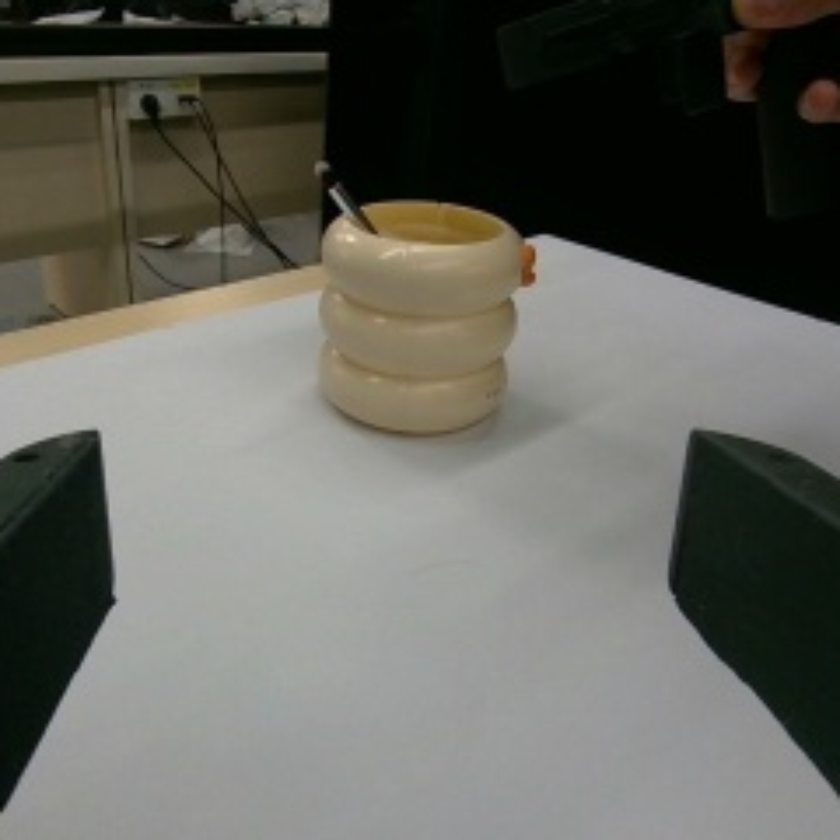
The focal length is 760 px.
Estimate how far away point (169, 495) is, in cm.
34.5
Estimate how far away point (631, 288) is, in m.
0.621
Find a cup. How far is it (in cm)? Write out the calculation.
Location: (418, 313)
Opposite edges: (319, 311), (515, 322)
Apparent size = √((515 - 319)² + (322 - 311)²) = 196 px
Actual size ≈ 9.8 cm
Depth = focal length × actual size / apparent size = 760 × 9.8 / 196 = 38.0 cm
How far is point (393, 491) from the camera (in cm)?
35.5
